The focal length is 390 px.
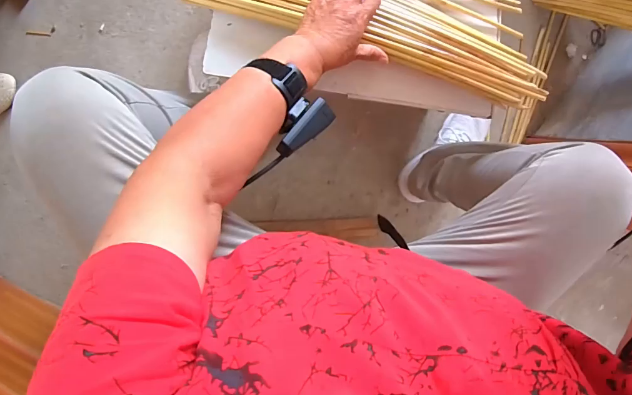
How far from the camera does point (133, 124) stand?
35.7 centimetres

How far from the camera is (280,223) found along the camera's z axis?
782 millimetres

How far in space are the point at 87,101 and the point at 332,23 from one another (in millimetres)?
279

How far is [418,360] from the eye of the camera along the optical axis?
0.700 ft

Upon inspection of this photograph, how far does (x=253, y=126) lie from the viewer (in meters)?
0.327

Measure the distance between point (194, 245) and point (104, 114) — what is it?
0.585 ft

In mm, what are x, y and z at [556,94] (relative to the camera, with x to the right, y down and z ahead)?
(578, -233, 773)

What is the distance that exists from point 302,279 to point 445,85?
0.394 metres

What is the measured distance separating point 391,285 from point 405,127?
0.562 metres

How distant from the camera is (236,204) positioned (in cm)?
73.9

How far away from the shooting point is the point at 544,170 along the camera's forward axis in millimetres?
374

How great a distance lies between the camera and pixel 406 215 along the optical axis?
0.786m

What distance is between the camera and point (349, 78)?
1.658 ft

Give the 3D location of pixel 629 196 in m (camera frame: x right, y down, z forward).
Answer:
(0.346, 0.016, 0.326)

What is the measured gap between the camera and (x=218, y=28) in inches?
18.94

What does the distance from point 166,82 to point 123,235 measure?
1.866 feet

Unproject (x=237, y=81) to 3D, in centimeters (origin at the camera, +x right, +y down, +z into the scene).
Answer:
(-7.6, -10.7, 34.7)
